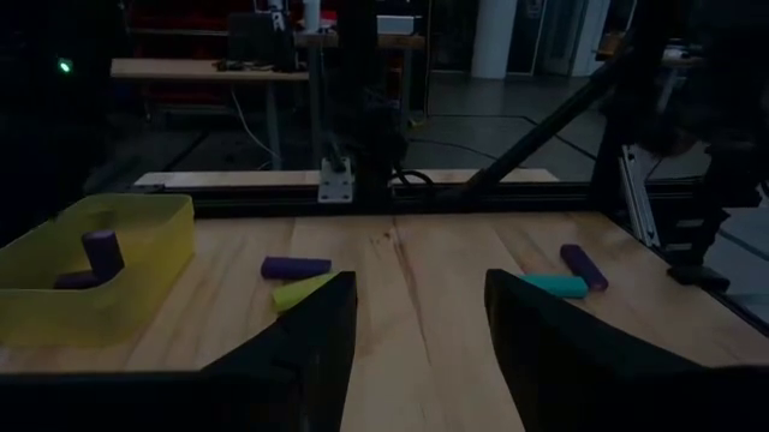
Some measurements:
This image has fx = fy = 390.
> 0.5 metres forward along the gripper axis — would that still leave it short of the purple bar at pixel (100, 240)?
No.
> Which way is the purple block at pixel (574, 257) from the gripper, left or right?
Right.
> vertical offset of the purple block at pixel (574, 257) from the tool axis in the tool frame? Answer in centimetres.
Down 15.0 centimetres.
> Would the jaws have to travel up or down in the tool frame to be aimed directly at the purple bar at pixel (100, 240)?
Down.
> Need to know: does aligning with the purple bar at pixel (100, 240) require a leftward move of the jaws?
Yes.
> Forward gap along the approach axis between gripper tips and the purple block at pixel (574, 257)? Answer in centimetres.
About 33.6 centimetres.
